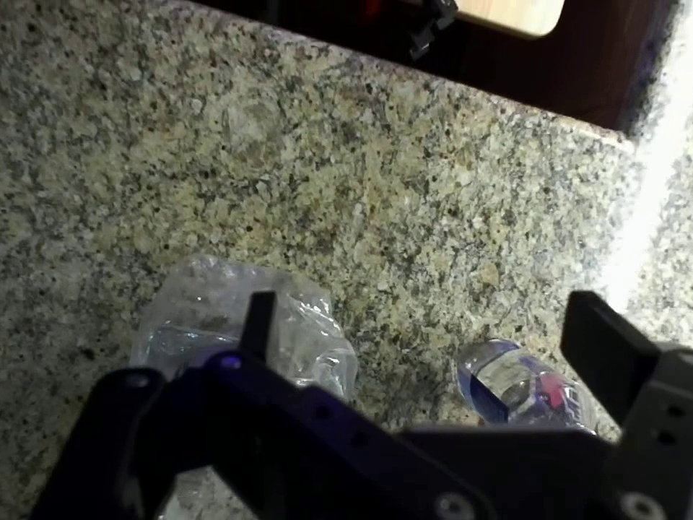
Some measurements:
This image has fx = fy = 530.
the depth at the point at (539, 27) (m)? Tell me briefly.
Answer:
0.495 m.
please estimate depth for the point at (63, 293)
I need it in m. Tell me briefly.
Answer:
I'd say 0.457 m.
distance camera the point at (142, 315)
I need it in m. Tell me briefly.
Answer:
0.468 m, roughly.
